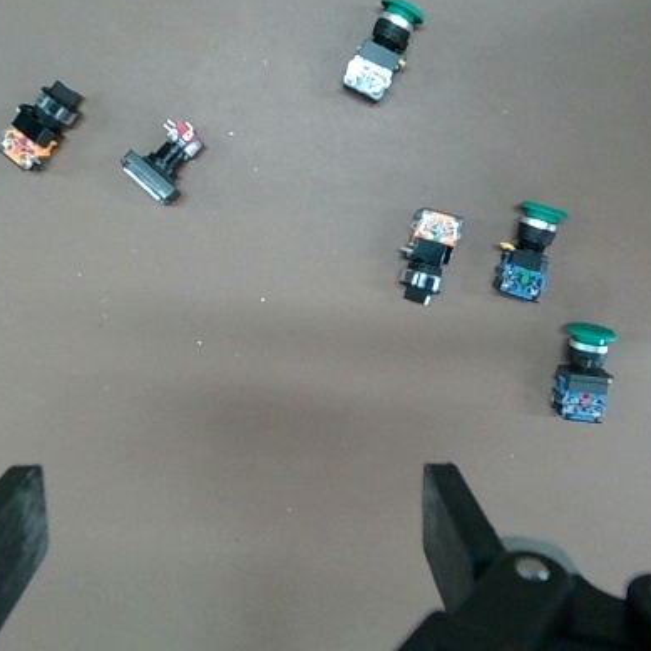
Prompt: If you measured the load switch with a tape, what would you get along its longest side? [m]
Response: 0.076

Prompt: Can you tell whether the load switch is broader than 0.09 m? Yes or no?
Response: no

